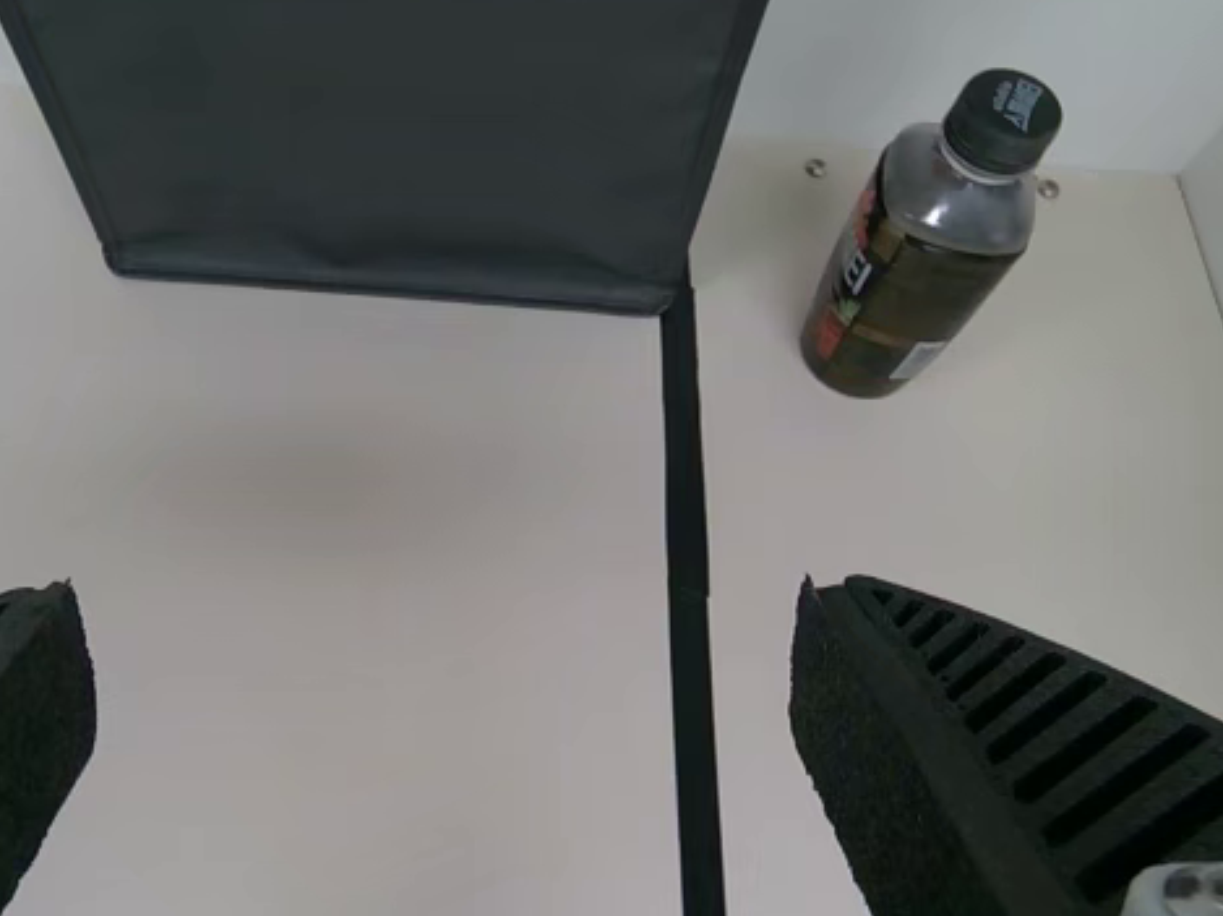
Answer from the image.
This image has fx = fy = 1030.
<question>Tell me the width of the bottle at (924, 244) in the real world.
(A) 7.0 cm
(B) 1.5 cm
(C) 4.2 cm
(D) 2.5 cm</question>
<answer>A</answer>
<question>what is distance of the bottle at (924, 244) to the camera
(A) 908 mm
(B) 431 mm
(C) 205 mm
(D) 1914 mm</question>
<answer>B</answer>
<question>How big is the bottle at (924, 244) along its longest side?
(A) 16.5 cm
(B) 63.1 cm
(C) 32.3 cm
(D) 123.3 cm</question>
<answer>A</answer>
